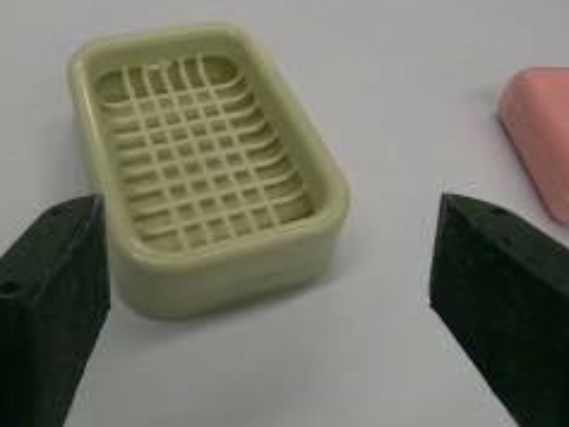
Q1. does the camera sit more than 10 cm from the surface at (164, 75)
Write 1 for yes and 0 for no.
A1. 1

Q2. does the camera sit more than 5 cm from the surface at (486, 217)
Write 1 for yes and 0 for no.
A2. 1

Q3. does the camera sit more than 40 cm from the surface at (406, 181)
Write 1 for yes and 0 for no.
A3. 0

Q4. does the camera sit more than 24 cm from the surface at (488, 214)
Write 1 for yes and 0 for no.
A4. 0

